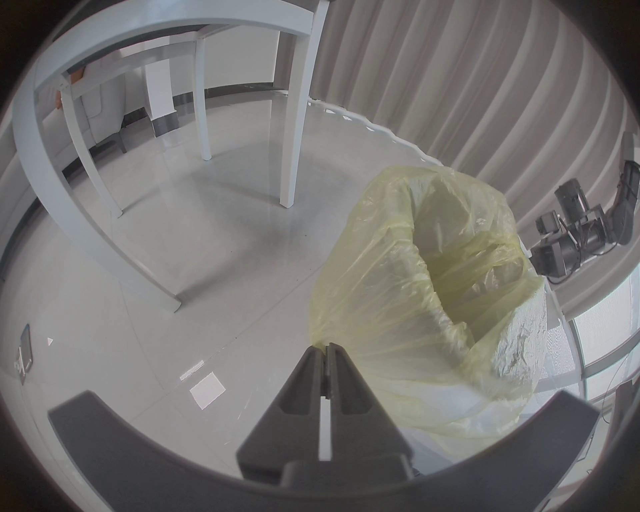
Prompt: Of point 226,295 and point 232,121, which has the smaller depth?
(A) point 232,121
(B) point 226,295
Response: B

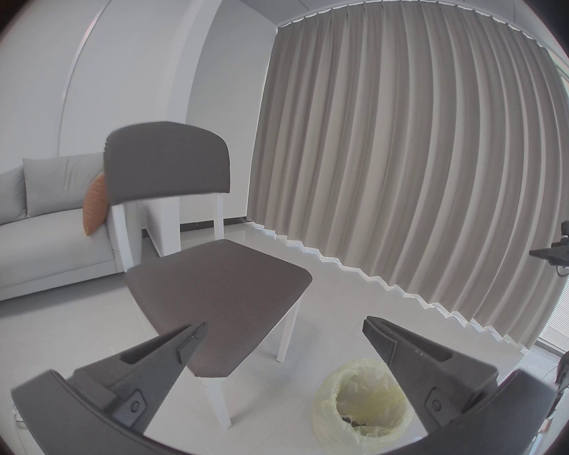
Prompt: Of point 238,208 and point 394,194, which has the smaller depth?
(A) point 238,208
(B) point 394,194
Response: B

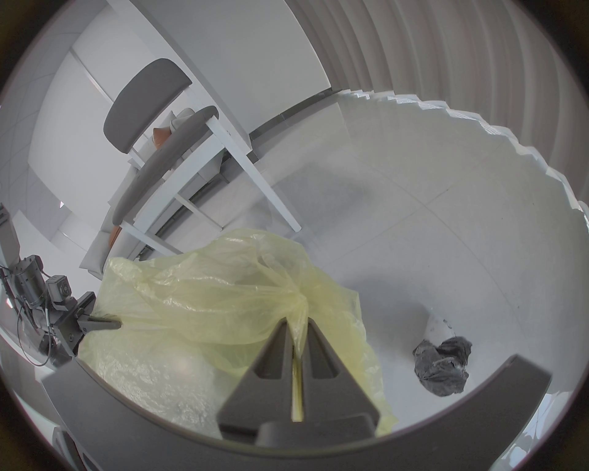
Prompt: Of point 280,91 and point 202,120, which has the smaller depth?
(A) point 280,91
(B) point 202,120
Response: B

